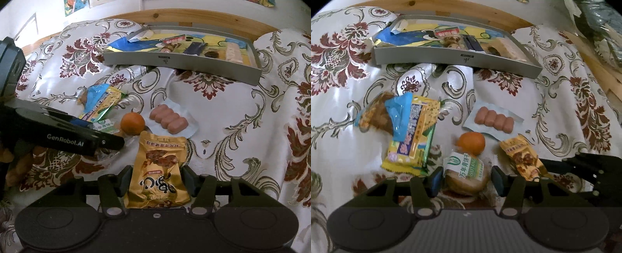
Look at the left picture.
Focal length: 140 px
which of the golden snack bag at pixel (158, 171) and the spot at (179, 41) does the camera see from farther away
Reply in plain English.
The spot at (179, 41) is further away.
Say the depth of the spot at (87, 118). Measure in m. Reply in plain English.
Somewhere near 0.239 m.
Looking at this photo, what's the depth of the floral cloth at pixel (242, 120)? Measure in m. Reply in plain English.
0.200 m.
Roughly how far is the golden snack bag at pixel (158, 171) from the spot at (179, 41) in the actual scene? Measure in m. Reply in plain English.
About 0.340 m, straight-line.
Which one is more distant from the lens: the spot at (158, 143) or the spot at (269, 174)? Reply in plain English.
Farther: the spot at (158, 143)
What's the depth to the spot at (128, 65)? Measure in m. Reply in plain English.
Depth: 0.324 m.
